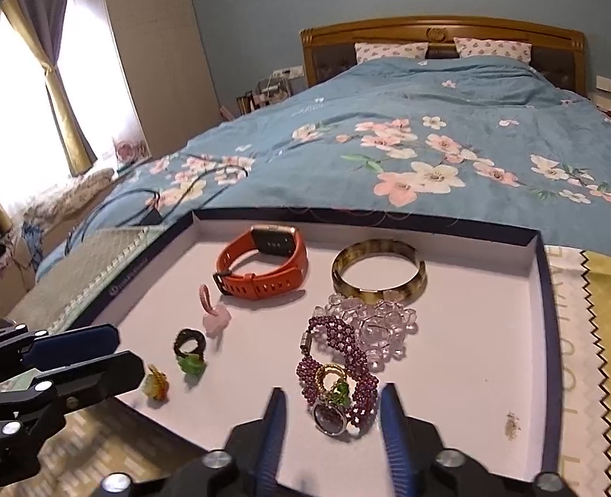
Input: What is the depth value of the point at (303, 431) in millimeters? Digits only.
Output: 141
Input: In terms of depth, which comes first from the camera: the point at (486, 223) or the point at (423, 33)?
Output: point at (486, 223)
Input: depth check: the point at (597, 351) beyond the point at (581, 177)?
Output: no
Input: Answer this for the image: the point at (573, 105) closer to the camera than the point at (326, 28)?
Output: yes
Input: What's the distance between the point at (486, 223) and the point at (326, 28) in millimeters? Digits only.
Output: 2326
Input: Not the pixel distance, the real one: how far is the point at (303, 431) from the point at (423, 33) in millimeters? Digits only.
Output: 2211
